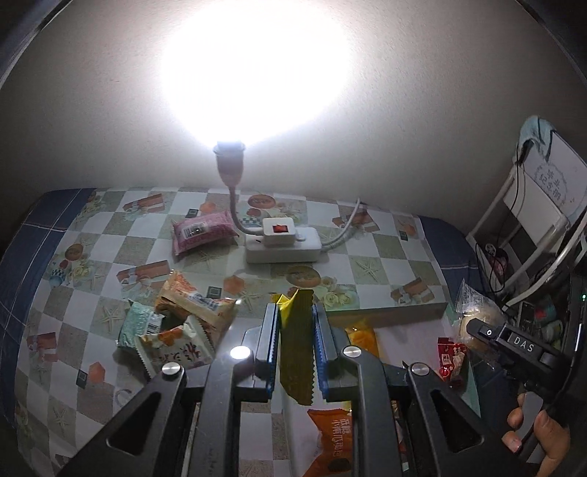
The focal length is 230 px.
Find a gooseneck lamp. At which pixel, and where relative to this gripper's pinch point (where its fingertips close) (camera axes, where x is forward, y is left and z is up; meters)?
(281, 244), offset (0.202, 0.017, 0.046)

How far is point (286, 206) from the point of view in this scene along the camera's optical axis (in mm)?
427

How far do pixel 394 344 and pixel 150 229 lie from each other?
1.451 feet

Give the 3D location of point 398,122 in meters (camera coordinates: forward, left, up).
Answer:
(0.346, -0.204, 0.250)

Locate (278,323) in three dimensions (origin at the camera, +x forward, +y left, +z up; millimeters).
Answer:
(102, 7, -34)

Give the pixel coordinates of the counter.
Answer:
(378,253)

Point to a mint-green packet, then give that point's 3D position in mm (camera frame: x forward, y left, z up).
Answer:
[138, 327], at (214, 186, -90)

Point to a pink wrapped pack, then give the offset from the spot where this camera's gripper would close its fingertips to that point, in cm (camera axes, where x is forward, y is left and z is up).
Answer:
(202, 231), offset (18.9, 13.6, 6.6)

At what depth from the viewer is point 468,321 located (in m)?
0.185

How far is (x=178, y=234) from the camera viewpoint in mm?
313

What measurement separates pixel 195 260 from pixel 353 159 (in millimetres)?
344

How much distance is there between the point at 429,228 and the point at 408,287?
9.03 inches

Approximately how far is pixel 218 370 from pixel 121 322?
0.900 feet

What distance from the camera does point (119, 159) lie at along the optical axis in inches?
13.76

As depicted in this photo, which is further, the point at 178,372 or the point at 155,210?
the point at 155,210

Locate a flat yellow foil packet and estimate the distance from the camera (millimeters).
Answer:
(296, 352), 101 millimeters

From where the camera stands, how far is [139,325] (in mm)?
216

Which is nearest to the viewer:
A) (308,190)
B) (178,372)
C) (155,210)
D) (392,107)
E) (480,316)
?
(178,372)

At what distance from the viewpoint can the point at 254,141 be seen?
373mm

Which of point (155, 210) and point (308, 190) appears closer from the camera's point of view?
point (155, 210)

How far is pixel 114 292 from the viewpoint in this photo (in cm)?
25.5

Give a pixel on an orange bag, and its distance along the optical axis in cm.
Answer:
(330, 437), 15.9 cm

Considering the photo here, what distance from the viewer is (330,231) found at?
41.3 centimetres
